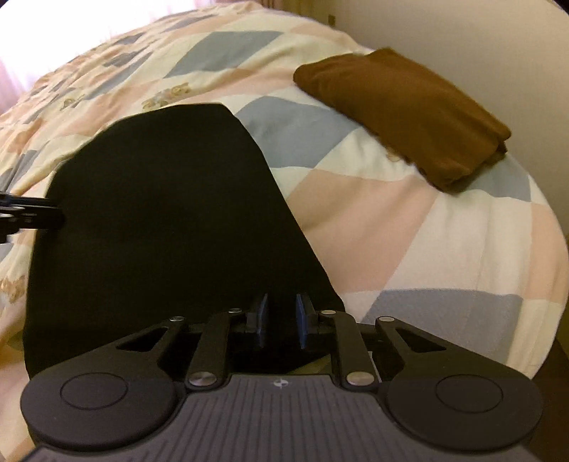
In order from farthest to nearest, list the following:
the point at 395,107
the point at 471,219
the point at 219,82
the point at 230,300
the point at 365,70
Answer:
the point at 219,82 → the point at 365,70 → the point at 395,107 → the point at 471,219 → the point at 230,300

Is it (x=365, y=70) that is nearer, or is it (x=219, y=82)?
(x=365, y=70)

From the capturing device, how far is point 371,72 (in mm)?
279

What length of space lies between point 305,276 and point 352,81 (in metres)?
0.258

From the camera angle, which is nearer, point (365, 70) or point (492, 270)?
point (492, 270)

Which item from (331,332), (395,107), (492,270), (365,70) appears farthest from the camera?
(365,70)

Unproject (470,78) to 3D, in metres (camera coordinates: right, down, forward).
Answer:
(0.832, -0.721, 0.796)

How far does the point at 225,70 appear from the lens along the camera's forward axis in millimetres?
358

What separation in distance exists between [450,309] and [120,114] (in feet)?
1.612

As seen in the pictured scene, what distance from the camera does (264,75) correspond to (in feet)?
1.139

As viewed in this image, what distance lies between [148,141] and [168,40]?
1.385 ft

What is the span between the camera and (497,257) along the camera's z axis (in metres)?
0.169

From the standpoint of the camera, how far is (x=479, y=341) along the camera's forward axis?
0.133m

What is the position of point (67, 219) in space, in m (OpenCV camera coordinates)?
(-0.177, -0.017, 0.165)

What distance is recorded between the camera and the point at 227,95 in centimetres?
31.2

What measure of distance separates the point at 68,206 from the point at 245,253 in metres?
0.163

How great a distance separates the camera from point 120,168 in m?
0.177

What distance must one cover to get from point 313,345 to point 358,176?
18.2 centimetres

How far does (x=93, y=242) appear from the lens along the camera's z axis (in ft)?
0.515

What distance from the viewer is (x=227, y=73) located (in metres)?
0.357

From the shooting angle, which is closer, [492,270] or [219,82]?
[492,270]

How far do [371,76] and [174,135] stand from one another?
24.4cm

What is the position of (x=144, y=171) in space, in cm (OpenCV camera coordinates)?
(-10.5, -5.2, 17.7)
